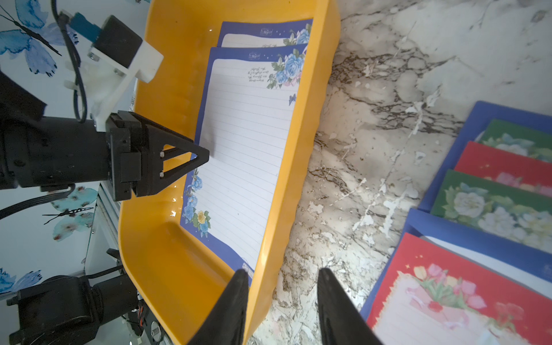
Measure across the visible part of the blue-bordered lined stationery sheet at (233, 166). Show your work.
True size ≈ 24.6 cm
Endpoints: (215, 253), (259, 48)
Size in the image = √((259 - 215)² + (253 - 48)²) = 210 px
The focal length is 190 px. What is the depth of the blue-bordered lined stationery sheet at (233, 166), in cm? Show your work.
Depth = focal length × true size / size in the image = 190 × 24.6 / 210 = 22.3 cm
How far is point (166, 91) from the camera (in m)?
0.264
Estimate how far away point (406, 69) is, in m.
0.155
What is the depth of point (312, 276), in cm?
19.4
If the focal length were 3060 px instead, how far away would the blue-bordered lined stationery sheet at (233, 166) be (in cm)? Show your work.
Depth = focal length × true size / size in the image = 3060 × 24.6 / 210 = 358.5 cm
